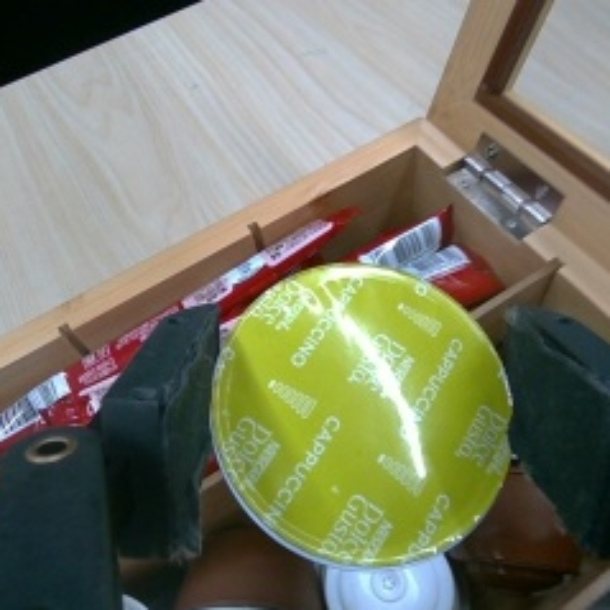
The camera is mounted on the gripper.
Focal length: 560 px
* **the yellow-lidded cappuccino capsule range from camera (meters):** 0.08
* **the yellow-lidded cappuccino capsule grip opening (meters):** 0.05
